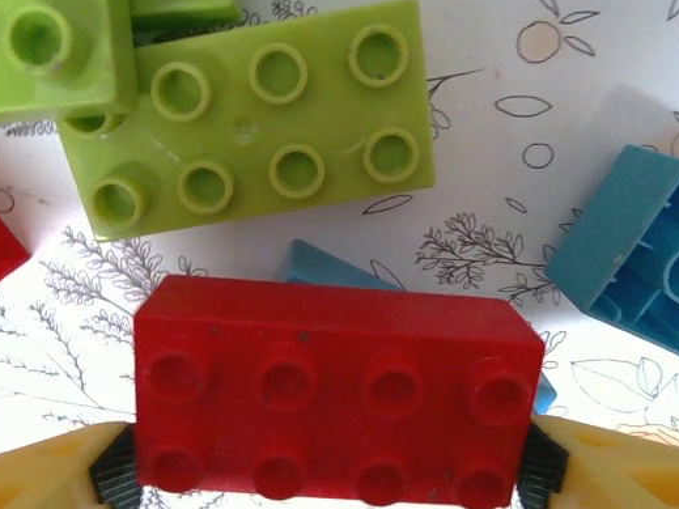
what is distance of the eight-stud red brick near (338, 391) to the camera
Estimated at 8.1 cm.
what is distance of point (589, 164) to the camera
Estimated at 11.0 cm.
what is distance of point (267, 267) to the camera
Estimated at 11.7 cm.
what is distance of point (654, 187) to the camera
Estimated at 9.2 cm.
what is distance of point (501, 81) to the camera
Estimated at 10.3 cm.
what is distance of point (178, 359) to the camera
Estimated at 7.7 cm.
